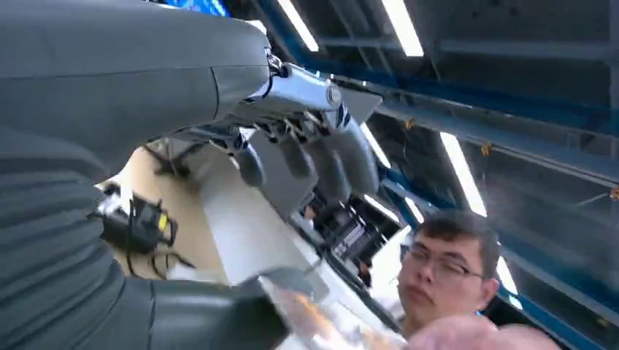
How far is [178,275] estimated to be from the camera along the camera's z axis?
1.874 ft

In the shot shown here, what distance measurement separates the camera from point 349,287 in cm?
42.5
